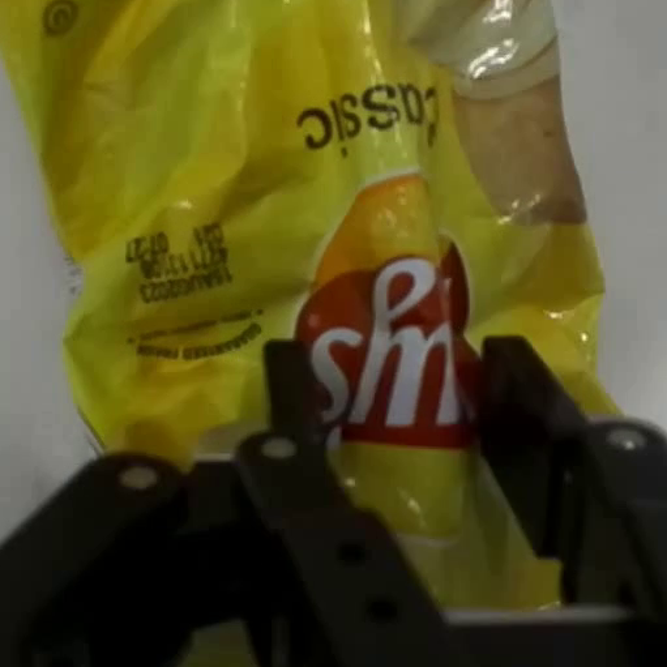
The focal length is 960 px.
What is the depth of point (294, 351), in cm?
15.8
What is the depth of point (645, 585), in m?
0.094
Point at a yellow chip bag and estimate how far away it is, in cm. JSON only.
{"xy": [193, 140], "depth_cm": 15.1}
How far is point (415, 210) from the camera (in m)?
0.149
